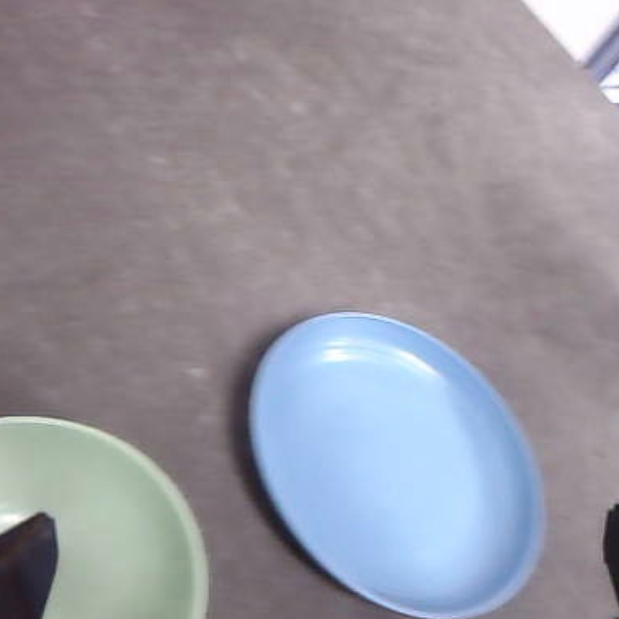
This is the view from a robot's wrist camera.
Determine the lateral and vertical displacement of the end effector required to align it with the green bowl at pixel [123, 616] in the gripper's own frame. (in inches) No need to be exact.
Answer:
4 inches to the left, 6 inches down
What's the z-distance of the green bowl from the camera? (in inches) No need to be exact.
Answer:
13 inches
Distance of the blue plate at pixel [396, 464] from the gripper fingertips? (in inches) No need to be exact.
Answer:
14 inches
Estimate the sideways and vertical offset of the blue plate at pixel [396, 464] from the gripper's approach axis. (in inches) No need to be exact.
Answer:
2 inches to the right, 6 inches down
